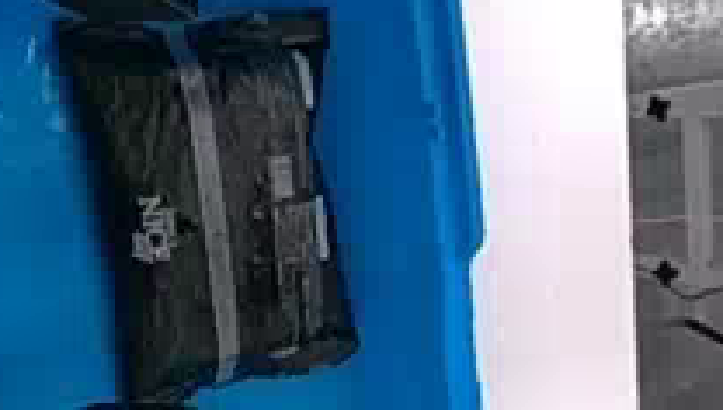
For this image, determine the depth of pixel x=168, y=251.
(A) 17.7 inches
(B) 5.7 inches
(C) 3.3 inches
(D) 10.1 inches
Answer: D
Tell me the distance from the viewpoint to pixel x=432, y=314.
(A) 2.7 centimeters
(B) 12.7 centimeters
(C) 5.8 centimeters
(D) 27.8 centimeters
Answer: D
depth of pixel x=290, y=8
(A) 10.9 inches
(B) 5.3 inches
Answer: A
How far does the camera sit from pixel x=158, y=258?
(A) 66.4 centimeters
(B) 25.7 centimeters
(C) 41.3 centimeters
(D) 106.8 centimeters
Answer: B
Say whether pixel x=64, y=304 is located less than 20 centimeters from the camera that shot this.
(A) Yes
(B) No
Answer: B
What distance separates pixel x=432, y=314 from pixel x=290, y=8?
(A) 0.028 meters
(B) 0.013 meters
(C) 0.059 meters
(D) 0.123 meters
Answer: D
